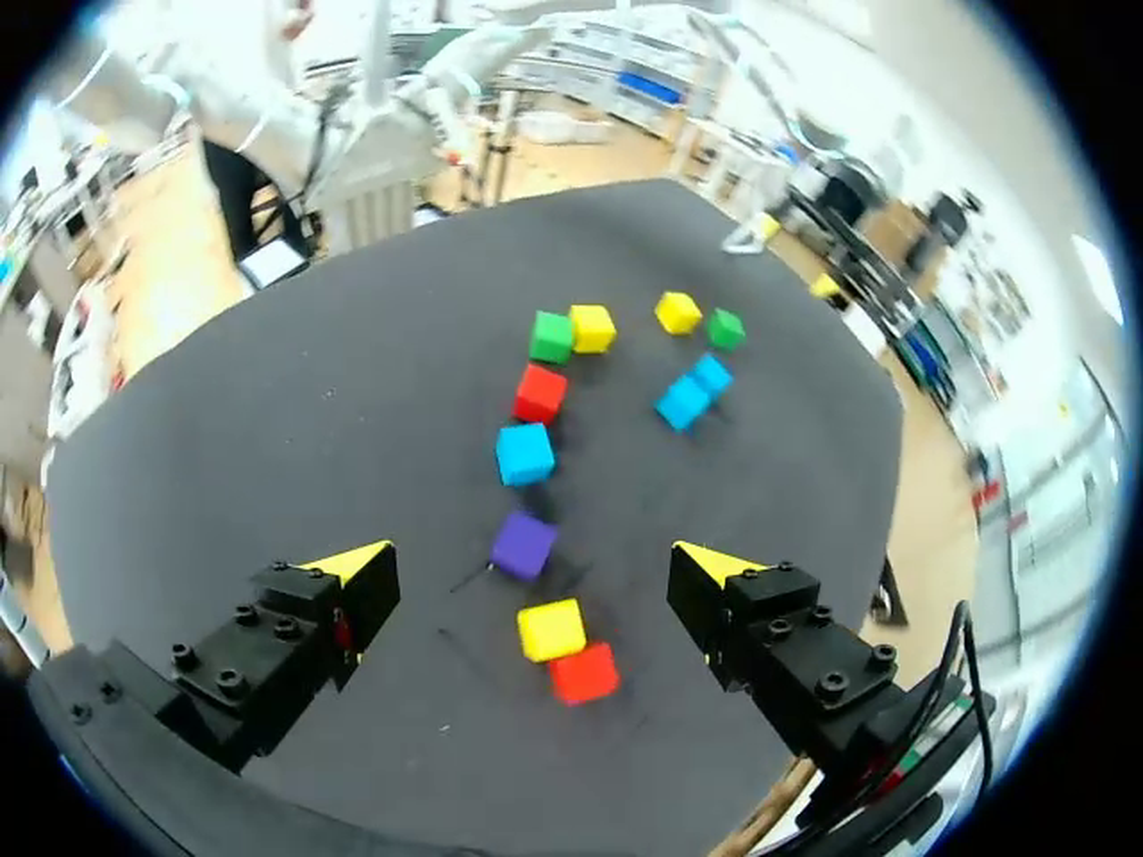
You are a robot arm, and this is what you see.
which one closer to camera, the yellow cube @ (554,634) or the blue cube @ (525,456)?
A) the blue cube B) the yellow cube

B)

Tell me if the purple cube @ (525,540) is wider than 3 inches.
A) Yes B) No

B)

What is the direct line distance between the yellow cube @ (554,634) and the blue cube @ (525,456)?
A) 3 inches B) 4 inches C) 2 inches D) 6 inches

B)

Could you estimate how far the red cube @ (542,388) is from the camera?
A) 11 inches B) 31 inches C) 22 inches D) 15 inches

A)

